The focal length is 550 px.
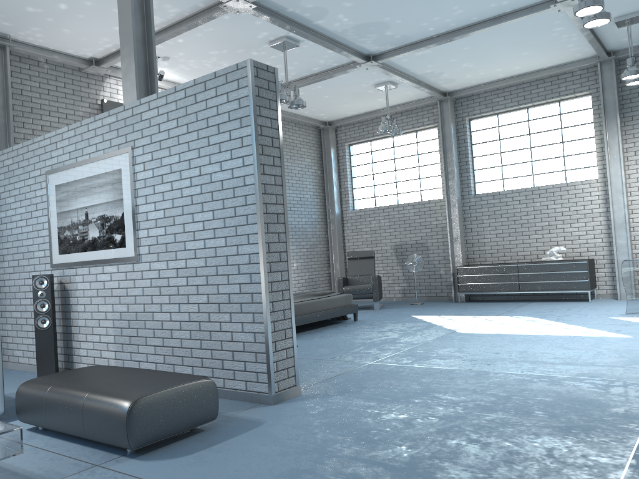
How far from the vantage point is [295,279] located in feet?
37.2

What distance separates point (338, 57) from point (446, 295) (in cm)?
515

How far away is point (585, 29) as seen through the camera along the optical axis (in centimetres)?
757

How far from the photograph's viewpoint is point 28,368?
604 centimetres

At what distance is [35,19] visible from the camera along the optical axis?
6.40 m

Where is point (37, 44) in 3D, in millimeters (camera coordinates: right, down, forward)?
(-3625, -2503, 7104)

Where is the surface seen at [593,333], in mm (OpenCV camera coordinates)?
(2942, 1014, 5937)

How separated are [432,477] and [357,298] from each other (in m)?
7.63

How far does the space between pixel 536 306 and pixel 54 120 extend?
765cm

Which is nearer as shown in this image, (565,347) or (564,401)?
(564,401)

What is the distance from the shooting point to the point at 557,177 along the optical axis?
9844 mm

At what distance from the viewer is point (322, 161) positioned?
12.4m

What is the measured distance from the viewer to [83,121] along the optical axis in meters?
5.32

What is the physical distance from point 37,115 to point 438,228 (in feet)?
23.8

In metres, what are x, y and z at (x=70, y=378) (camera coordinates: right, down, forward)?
(-1.63, 0.91, 3.62)

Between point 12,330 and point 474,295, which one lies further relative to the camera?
point 474,295

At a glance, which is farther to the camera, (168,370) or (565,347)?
(565,347)

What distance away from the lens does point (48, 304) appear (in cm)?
530

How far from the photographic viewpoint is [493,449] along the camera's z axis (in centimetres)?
279

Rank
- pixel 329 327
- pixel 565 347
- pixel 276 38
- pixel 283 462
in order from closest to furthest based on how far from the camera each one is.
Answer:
pixel 283 462 < pixel 565 347 < pixel 276 38 < pixel 329 327

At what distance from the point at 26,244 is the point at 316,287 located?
264 inches

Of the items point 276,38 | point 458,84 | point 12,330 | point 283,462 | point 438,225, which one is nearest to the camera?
point 283,462

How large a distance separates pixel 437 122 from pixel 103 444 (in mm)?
9194
